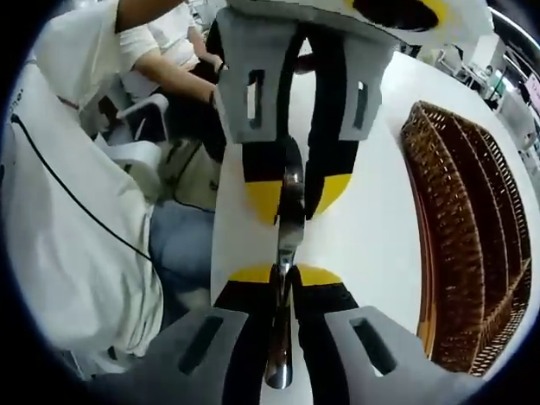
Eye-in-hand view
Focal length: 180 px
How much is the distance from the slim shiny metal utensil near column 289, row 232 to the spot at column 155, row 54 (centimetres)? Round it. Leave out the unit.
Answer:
66
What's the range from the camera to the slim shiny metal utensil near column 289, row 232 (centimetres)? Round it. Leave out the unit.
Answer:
13
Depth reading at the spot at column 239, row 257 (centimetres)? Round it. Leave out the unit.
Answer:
13
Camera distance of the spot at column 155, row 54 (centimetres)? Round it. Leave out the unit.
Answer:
35
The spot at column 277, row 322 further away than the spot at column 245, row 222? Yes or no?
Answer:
No
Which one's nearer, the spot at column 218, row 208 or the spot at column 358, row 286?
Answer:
spot at column 358, row 286
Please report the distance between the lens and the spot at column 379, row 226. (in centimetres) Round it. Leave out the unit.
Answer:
14
